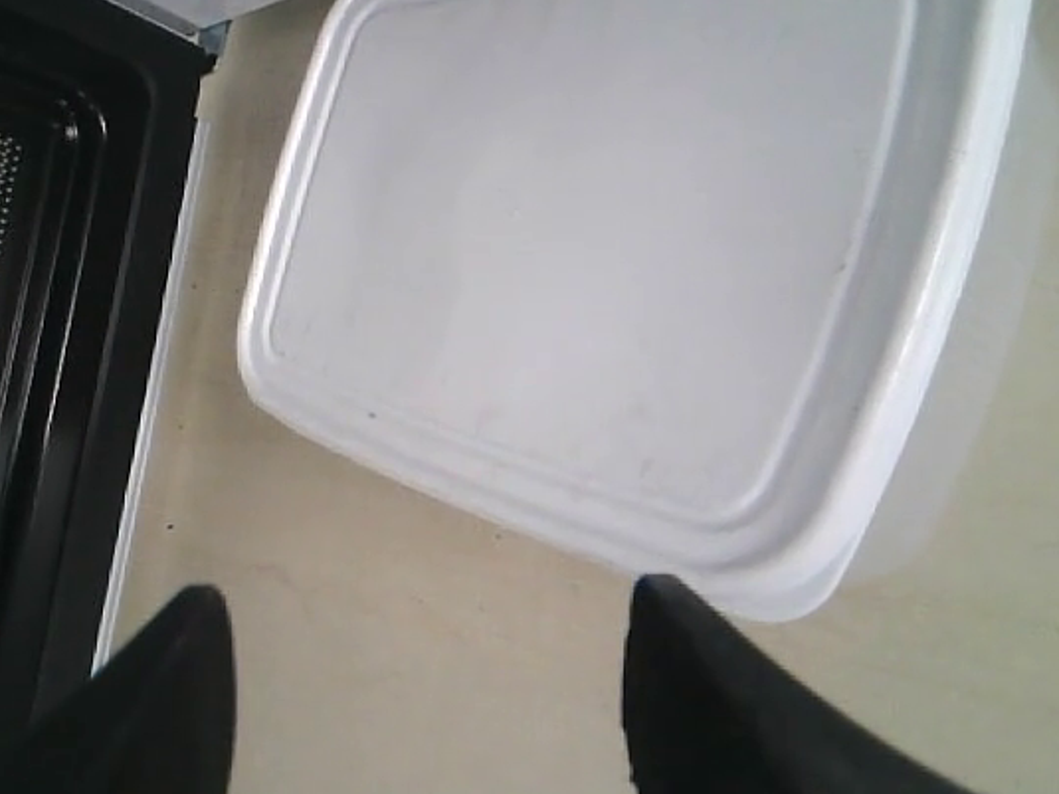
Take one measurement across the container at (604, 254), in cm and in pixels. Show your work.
Real size ≈ 20.3 cm
Opposite edges: (287, 138), (1017, 320)
Size in pixels = √((1017 − 287)² + (320 − 138)²) = 752 px
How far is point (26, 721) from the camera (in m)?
0.382
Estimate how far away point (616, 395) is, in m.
0.202
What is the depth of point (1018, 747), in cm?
19.0
